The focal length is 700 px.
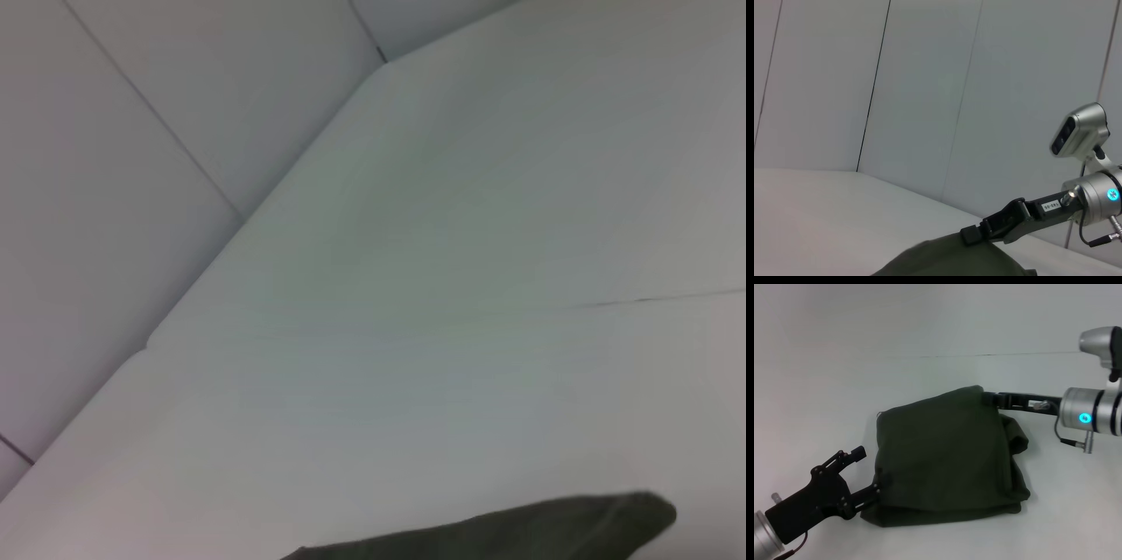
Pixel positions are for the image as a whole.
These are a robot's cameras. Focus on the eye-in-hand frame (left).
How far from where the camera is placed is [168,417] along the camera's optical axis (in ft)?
2.05

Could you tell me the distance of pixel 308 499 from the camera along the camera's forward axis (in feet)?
1.38

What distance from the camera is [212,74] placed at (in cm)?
93.8

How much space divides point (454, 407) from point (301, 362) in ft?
0.60

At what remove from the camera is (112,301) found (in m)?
0.84

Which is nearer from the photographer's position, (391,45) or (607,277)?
(607,277)

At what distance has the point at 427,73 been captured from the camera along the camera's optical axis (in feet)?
3.15

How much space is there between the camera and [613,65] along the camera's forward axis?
24.87 inches

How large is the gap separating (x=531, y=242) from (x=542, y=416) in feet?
0.54

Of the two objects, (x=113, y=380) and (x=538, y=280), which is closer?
(x=538, y=280)

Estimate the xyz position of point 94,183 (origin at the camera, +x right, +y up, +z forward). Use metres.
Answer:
(-0.332, 0.117, 0.832)

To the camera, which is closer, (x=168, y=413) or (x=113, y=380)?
(x=168, y=413)

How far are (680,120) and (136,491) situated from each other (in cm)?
48.9

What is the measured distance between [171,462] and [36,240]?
0.36m

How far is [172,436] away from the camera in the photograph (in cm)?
59.3

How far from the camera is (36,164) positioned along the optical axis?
78.6 cm

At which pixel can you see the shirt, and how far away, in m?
(548, 531), 0.296 m

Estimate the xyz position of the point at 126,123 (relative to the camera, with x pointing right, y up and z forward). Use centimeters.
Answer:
(-30.5, 19.3, 85.8)
